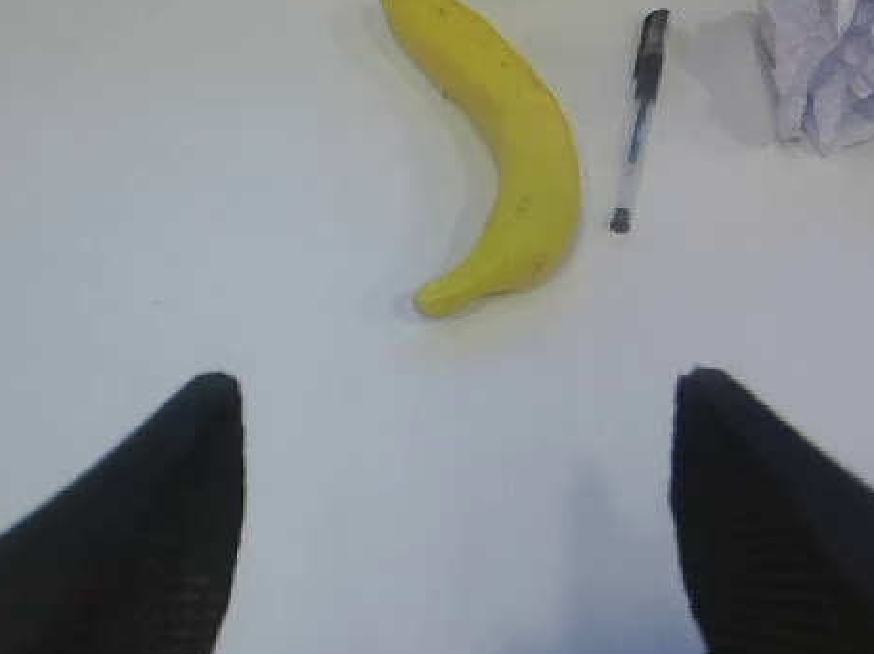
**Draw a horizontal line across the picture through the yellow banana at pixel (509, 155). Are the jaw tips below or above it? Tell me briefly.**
The jaw tips appear below the yellow banana at pixel (509, 155) in the picture.

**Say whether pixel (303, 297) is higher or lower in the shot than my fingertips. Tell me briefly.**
Pixel (303, 297) is higher in the shot.

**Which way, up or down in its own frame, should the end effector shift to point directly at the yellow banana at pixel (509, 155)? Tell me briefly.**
Shift down.

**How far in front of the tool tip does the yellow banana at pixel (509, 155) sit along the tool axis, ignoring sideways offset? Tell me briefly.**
11.3 inches ahead.

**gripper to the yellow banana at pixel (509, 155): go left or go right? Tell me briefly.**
Right for the yellow banana at pixel (509, 155).

